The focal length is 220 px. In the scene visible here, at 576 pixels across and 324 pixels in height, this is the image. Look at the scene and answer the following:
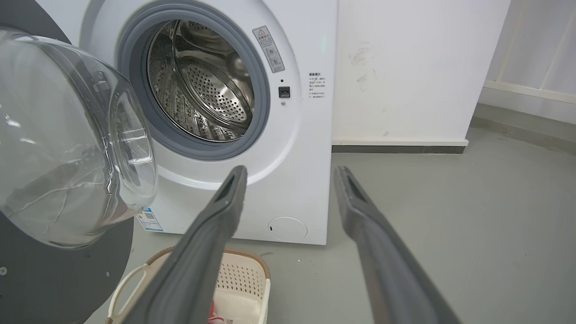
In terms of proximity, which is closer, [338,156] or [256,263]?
[256,263]

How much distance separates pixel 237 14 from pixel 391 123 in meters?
0.86

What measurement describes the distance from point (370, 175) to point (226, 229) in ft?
3.20

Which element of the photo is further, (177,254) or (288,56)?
(288,56)

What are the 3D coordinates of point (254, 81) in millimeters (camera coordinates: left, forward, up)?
(63, 440, 154)

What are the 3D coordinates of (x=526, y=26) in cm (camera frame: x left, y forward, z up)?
(-122.6, 105.9, 67.9)

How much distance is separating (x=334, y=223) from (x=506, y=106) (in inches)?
54.53

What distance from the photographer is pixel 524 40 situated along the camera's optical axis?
1090 millimetres

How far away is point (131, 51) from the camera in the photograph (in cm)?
45.2

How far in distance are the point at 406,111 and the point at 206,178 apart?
2.918ft

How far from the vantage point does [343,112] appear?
1.03 meters

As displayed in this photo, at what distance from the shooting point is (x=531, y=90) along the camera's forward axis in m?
1.15

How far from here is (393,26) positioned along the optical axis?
83.1 centimetres

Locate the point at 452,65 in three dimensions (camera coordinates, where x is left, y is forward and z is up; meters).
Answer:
(-0.663, 0.870, 0.378)

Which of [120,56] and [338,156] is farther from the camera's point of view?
[338,156]

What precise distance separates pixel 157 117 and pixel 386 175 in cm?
87.9

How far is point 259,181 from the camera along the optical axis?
55.4 cm

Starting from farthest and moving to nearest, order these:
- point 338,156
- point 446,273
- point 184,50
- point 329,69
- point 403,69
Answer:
point 338,156
point 403,69
point 184,50
point 446,273
point 329,69

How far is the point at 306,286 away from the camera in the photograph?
59.2 centimetres

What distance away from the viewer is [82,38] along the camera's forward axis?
433 mm

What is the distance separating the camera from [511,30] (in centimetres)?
109.0

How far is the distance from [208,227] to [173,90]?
85.2 cm

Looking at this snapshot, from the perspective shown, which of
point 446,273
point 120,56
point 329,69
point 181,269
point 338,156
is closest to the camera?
point 181,269
